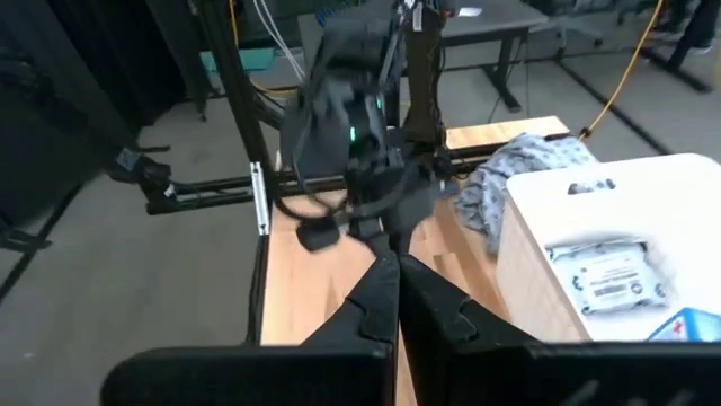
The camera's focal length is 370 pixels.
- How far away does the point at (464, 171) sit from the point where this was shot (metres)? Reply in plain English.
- Looks like 0.86 meters.
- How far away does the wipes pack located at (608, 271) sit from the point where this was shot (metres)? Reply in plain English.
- Looks like 0.58 meters.
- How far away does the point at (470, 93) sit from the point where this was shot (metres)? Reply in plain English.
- Looks like 2.90 meters.
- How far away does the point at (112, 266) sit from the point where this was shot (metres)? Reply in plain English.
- Looks like 1.85 meters.
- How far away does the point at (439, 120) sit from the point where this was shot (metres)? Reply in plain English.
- Looks like 0.74 meters.
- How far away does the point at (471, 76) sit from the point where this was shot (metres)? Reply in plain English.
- Looks like 3.10 meters.
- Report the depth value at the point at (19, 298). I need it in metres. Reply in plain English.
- About 1.75 meters from the camera.
